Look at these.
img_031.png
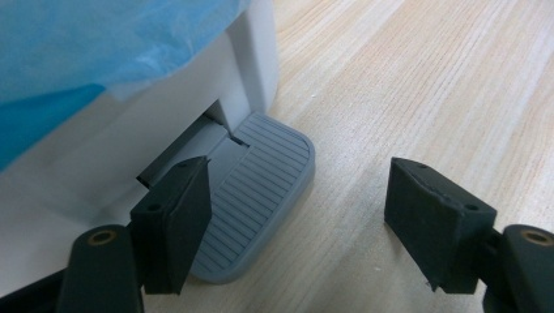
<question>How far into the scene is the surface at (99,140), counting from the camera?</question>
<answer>About 7.7 cm</answer>
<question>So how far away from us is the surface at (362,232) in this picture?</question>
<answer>About 10.8 cm</answer>
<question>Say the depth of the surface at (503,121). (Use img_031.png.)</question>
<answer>About 12.7 cm</answer>
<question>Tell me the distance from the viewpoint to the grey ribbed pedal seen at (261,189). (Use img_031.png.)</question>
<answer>About 11.6 cm</answer>
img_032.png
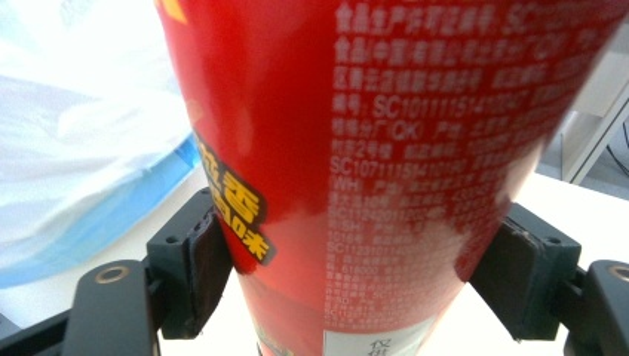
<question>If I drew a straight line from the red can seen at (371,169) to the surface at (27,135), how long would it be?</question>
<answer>About 13.9 cm</answer>
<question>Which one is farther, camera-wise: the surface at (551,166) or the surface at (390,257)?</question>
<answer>The surface at (551,166)</answer>
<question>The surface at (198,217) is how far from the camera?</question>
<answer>About 7.6 cm</answer>
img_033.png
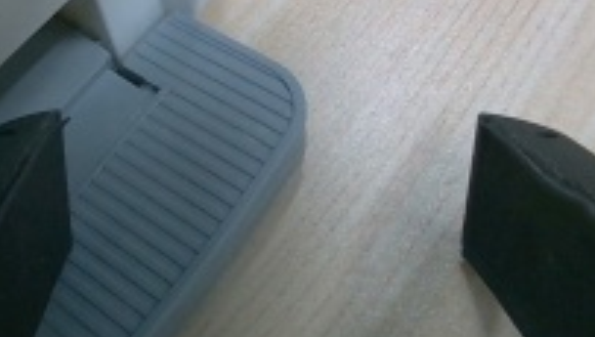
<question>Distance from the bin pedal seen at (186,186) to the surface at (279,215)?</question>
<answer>About 1.8 cm</answer>
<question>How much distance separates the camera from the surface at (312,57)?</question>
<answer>About 13.6 cm</answer>
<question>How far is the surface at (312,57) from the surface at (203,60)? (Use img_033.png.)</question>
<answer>About 2.5 cm</answer>
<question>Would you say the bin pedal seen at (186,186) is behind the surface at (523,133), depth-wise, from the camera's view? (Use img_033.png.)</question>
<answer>Yes</answer>
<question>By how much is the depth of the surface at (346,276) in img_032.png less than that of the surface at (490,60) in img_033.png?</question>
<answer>7.7 cm</answer>
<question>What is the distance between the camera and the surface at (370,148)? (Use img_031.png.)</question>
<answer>About 12.8 cm</answer>
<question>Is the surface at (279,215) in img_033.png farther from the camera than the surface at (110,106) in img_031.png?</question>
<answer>Yes</answer>
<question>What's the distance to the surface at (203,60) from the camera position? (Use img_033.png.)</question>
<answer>About 12.4 cm</answer>
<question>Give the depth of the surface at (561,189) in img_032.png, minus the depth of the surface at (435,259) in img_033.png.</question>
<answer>23.6 cm</answer>
